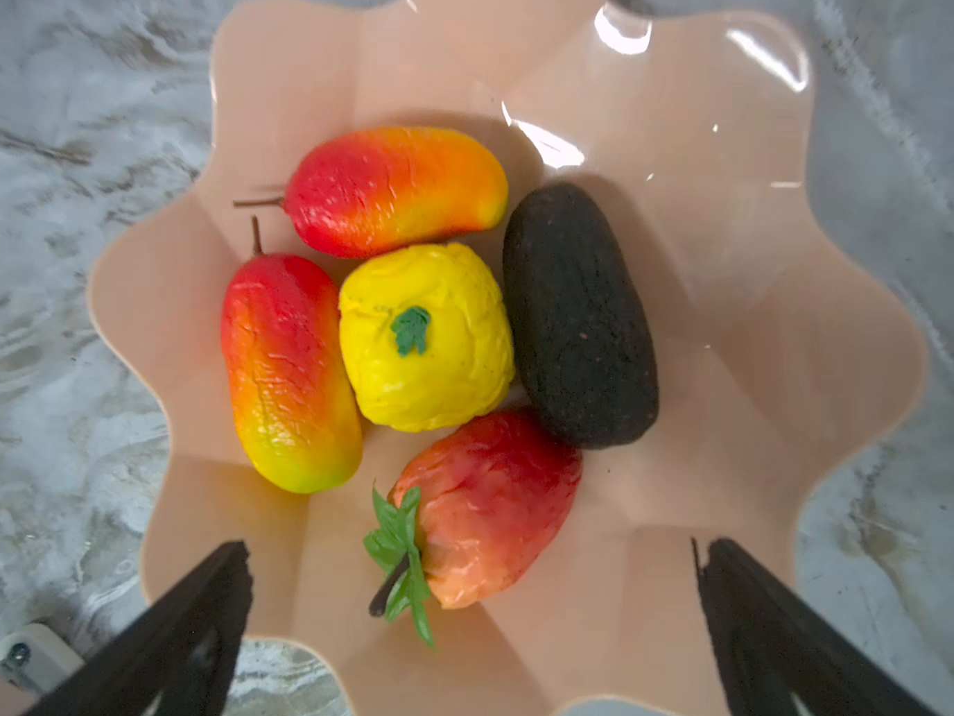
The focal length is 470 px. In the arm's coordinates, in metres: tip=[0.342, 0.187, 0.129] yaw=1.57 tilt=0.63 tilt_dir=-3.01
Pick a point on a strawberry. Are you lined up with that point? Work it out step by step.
Strawberry: pixel (488, 506)
Going straight down, the gripper lands at: (496, 503)
Gap right in the image ~ -0.003 m
Gap up in the image ~ 0.000 m
Image right, in the arm's axes = (cos(yaw), sin(yaw)) = (cos(1.57), sin(1.57)) = (0.001, 1.000)
Image up, in the arm's axes = (-sin(yaw), cos(yaw)) = (-1.000, 0.001)
Move = gap right * image right + gap up * image up = -0.003 * (0.001, 1.000) + 0.000 * (-1.000, 0.001) = (0.000, -0.003) m
New position = tip + move = (0.342, 0.187) + (0.000, -0.003) = (0.342, 0.184) m
Length of the move = sqrt(0.000**2 + (-0.003)**2) = 0.003 m
Lined up (within 0.02 m)? 0.003 < 0.02, so yes
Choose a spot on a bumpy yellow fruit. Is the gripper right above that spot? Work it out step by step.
Bumpy yellow fruit: pixel (423, 338)
Going straight down, the gripper lands at: (496, 503)
Gap right in the image ~ -0.022 m
Gap up in the image ~ 0.048 m
Image right, in the arm's axes = (cos(yaw), sin(yaw)) = (cos(1.57), sin(1.57)) = (0.001, 1.000)
Image up, in the arm's axes = (-sin(yaw), cos(yaw)) = (-1.000, 0.001)
Move = gap right * image right + gap up * image up = -0.022 * (0.001, 1.000) + 0.048 * (-1.000, 0.001) = (-0.048, -0.022) m
New position = tip + move = (0.342, 0.187) + (-0.048, -0.022) = (0.294, 0.165) m
Length of the move = sqrt((-0.048)**2 + (-0.022)**2) = 0.053 m
Lined up (within 0.02 m)? 0.053 >= 0.02, so no
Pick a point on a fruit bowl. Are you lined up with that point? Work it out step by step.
Fruit bowl: pixel (759, 392)
Going straight down, the gripper lands at: (496, 503)
Gap right in the image ~ 0.090 m
Gap up in the image ~ 0.033 m
Image right, in the arm's axes = (cos(yaw), sin(yaw)) = (cos(1.57), sin(1.57)) = (0.001, 1.000)
Image up, in the arm's axes = (-sin(yaw), cos(yaw)) = (-1.000, 0.001)
Move = gap right * image right + gap up * image up = 0.090 * (0.001, 1.000) + 0.033 * (-1.000, 0.001) = (-0.033, 0.090) m
New position = tip + move = (0.342, 0.187) + (-0.033, 0.090) = (0.309, 0.277) m
Length of the move = sqrt((-0.033)**2 + 0.090**2) = 0.096 m
Lined up (within 0.02 m)? 0.096 >= 0.02, so no
